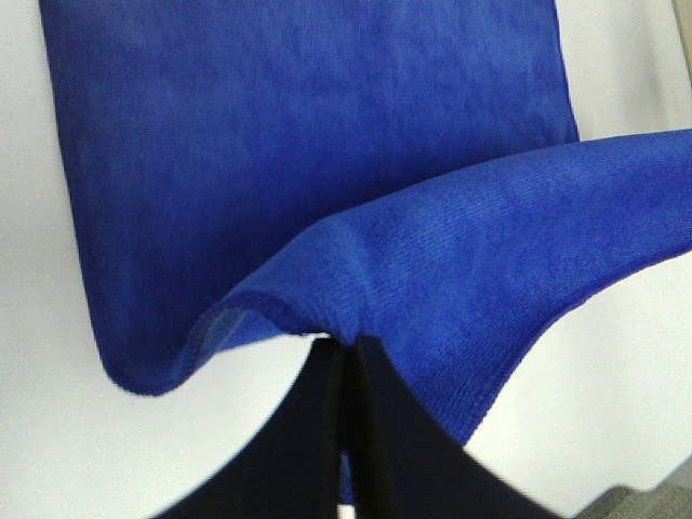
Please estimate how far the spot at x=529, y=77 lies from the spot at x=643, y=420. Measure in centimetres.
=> 26.9 cm.
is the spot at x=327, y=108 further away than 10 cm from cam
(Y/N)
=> Y.
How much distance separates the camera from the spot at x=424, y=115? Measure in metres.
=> 0.304 m.
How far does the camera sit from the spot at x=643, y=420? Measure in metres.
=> 0.405 m.
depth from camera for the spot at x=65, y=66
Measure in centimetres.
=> 20.7 cm.
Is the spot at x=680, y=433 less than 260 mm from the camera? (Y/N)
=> N.
